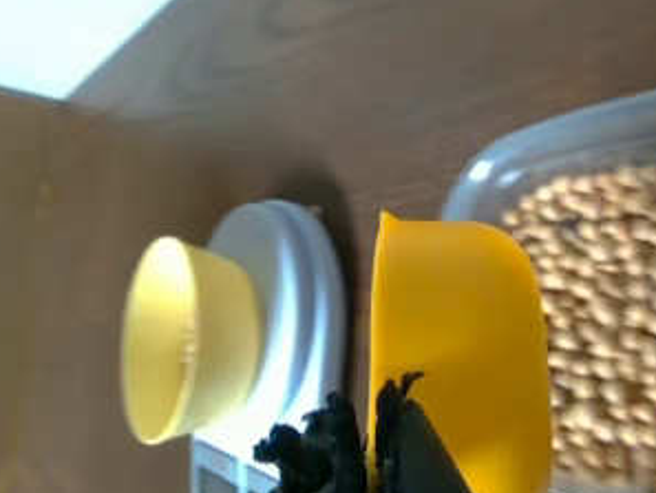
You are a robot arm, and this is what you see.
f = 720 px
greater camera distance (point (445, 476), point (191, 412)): point (191, 412)
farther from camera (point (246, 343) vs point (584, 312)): point (246, 343)
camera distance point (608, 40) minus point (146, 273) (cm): -18.4
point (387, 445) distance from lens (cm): 8.4
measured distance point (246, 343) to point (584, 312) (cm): 22.6
